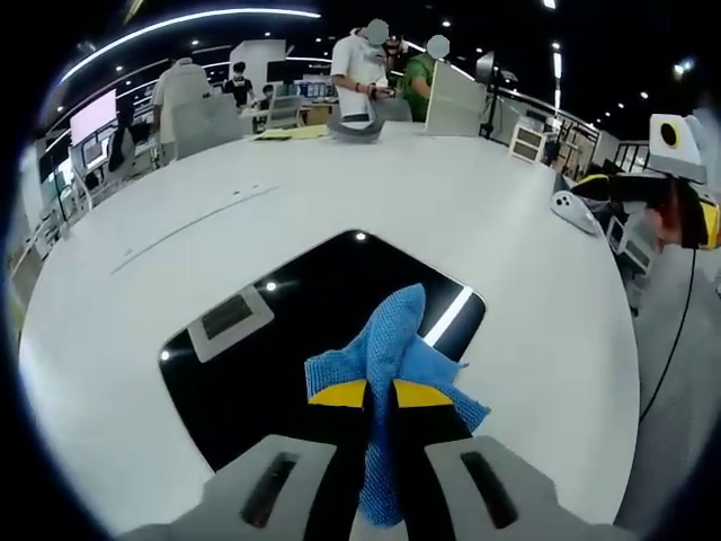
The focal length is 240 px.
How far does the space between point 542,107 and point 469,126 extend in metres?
5.857

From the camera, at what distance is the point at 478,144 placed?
3.151ft

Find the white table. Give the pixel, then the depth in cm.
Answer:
[496, 224], 30.9 cm

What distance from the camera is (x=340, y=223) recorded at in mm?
265

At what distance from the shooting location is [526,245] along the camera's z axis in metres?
0.279

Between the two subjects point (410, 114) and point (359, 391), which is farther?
point (410, 114)

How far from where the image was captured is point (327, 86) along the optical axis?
14.143 ft

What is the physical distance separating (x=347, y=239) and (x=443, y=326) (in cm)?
12.5

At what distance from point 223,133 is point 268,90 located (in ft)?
11.819

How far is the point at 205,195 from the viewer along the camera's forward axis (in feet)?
1.040

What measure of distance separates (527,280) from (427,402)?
0.212 meters

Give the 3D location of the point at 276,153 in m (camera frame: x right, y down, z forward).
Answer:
(-0.240, -0.303, 0.501)

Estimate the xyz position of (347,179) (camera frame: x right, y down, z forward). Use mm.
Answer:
(-42, -159, 371)

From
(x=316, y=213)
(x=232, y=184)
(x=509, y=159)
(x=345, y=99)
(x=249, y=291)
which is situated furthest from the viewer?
(x=345, y=99)

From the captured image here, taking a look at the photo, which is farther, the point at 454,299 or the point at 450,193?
the point at 450,193

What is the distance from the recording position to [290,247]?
226 mm

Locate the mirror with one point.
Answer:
(293, 338)

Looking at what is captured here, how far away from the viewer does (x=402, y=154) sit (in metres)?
0.539

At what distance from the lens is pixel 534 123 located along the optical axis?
13.785 ft
